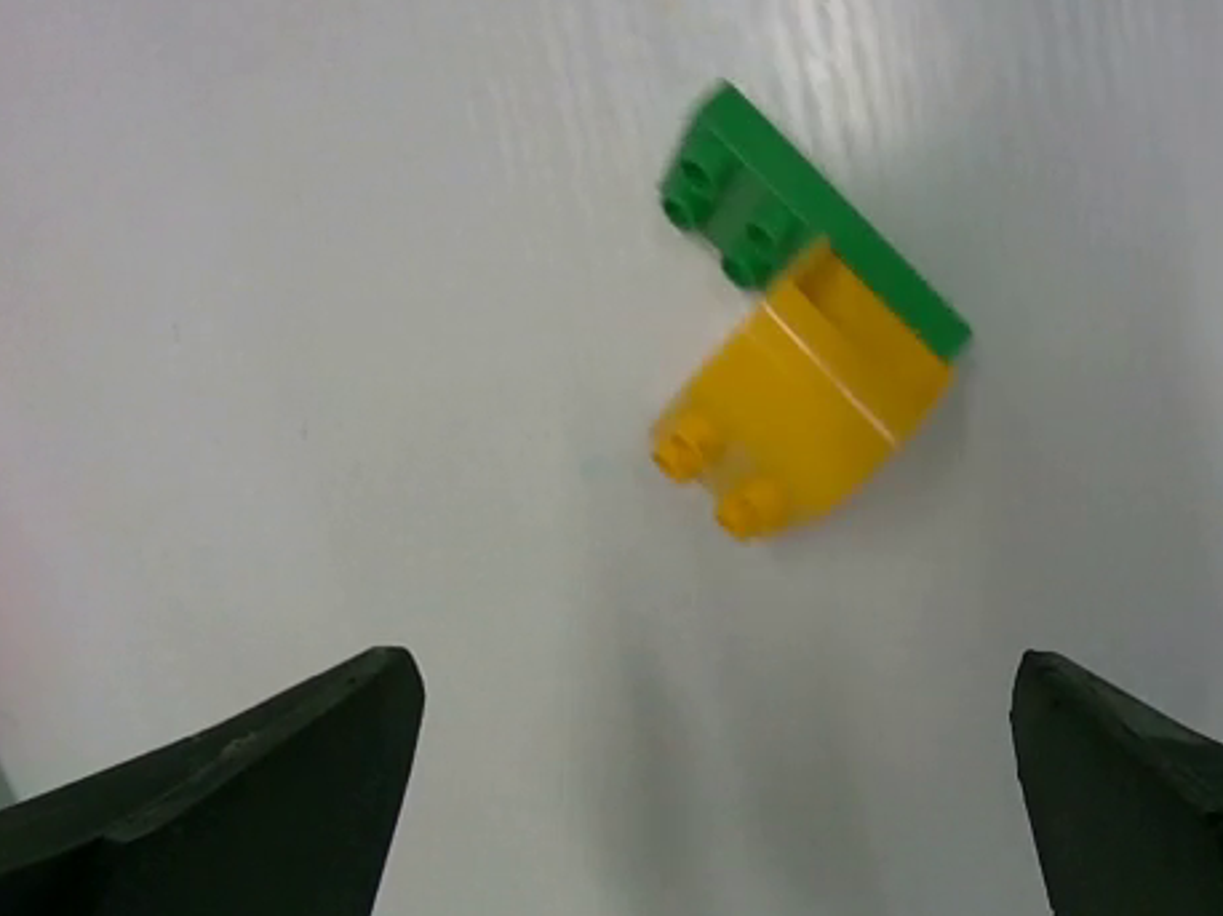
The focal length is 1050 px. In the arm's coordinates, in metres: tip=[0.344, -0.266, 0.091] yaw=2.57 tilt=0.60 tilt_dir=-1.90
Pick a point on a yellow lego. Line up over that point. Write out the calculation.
Yellow lego: pixel (799, 420)
Where the gripper would land: (791, 516)
Error right in the image ≈ 0.008 m
Error up in the image ≈ 0.030 m
Image right, in the arm's axes = (cos(yaw), sin(yaw)) = (cos(2.57), sin(2.57)) = (-0.841, 0.541)
Image up, in the arm's axes = (-sin(yaw), cos(yaw)) = (-0.541, -0.841)
Move = error right * image right + error up * image up = 0.008 * (-0.841, 0.541) + 0.030 * (-0.541, -0.841) = (-0.023, -0.021) m
Target = tip + move = (0.344, -0.266) + (-0.023, -0.021) = (0.321, -0.287) m
Length of the move = sqrt((-0.023)^2 + (-0.021)^2) = 0.031 m
Lined up to begin with (within 0.02 m)? 0.031 >= 0.02, so no
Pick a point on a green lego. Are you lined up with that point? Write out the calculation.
Green lego: pixel (813, 228)
Where the gripper would land: (791, 516)
Error right in the image ≈ 0.007 m
Error up in the image ≈ 0.061 m
Image right, in the arm's axes = (cos(yaw), sin(yaw)) = (cos(2.57), sin(2.57)) = (-0.841, 0.541)
Image up, in the arm's axes = (-sin(yaw), cos(yaw)) = (-0.541, -0.841)
Move = error right * image right + error up * image up = 0.007 * (-0.841, 0.541) + 0.061 * (-0.541, -0.841) = (-0.039, -0.048) m
Target = tip + move = (0.344, -0.266) + (-0.039, -0.048) = (0.305, -0.314) m
Length of the move = sqrt((-0.039)^2 + (-0.048)^2) = 0.062 m
Lined up (within 0.02 m)? 0.062 >= 0.02, so no
